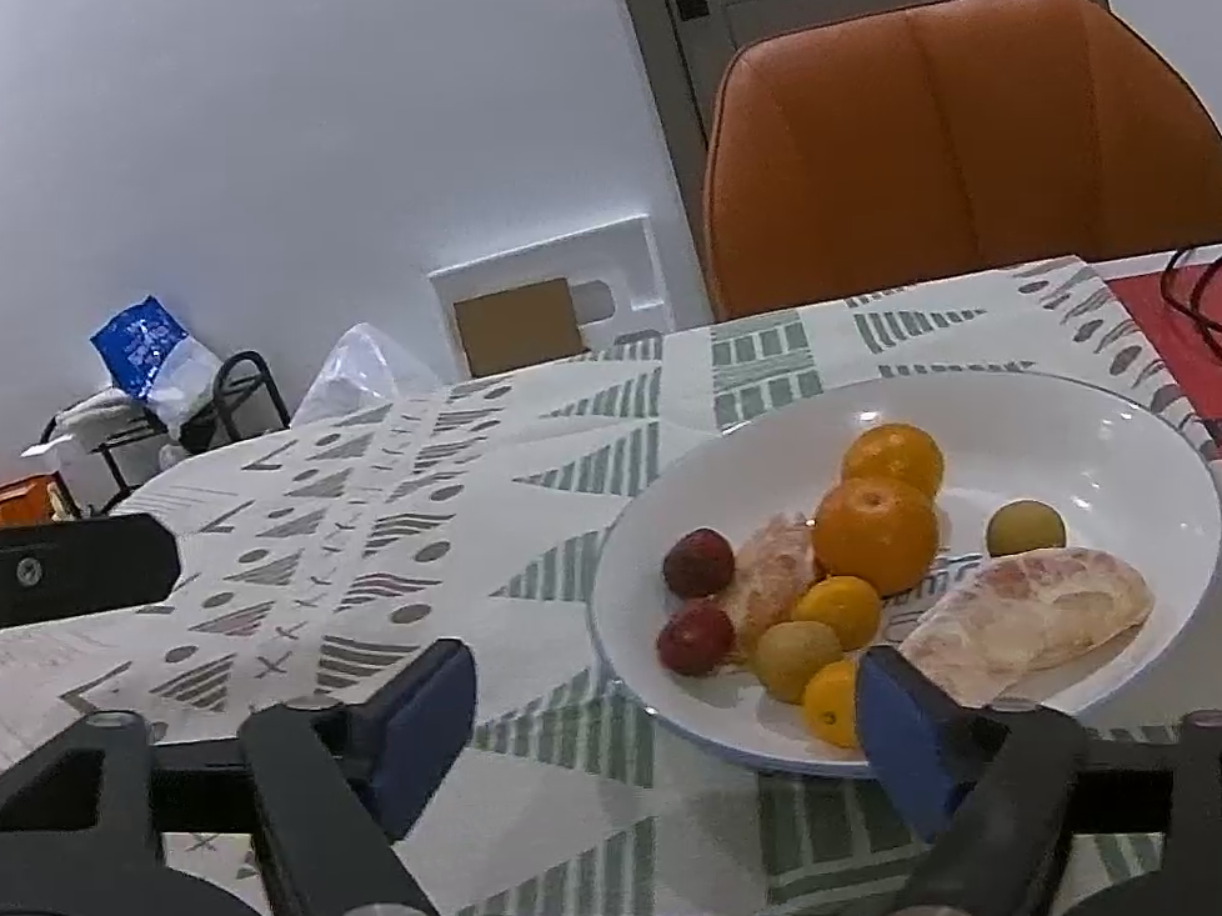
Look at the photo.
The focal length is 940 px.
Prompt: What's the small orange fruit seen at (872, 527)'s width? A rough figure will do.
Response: I'd say 4 cm.

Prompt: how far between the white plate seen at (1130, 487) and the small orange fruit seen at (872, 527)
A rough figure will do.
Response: Roughly 9 cm in a straight line.

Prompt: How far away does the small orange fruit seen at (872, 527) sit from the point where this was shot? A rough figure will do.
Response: 29 cm from the camera.

